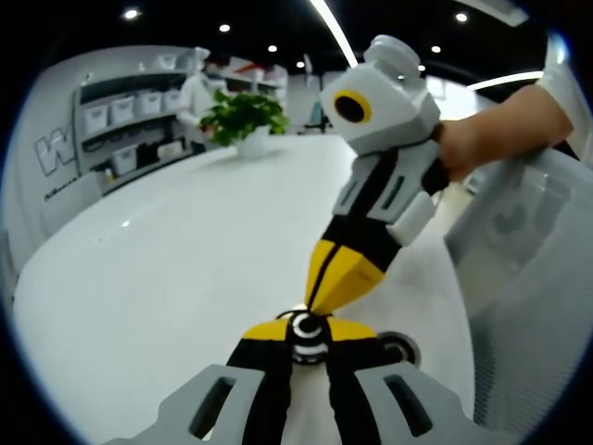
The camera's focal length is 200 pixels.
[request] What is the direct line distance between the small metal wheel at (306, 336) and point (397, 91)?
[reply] Around 16.2 cm
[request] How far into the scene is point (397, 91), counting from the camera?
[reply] Around 8.6 cm
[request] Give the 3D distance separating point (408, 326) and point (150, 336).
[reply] Around 21.9 cm
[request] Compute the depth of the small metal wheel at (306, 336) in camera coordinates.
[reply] Around 11.4 cm
